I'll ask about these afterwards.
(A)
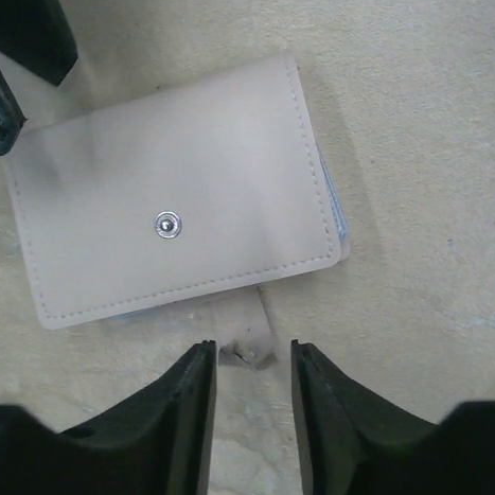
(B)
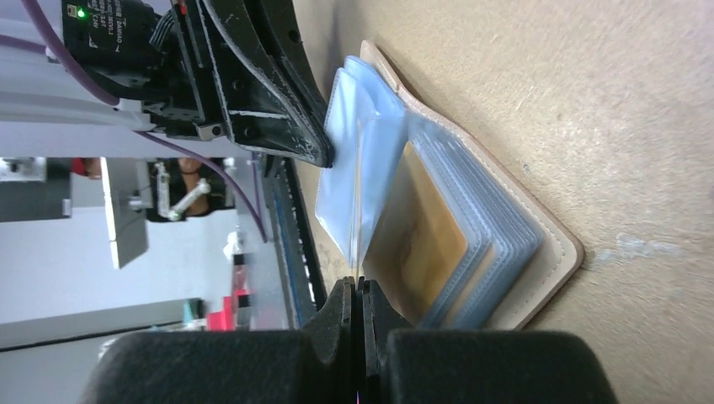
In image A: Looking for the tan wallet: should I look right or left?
Left
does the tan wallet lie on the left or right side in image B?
Right
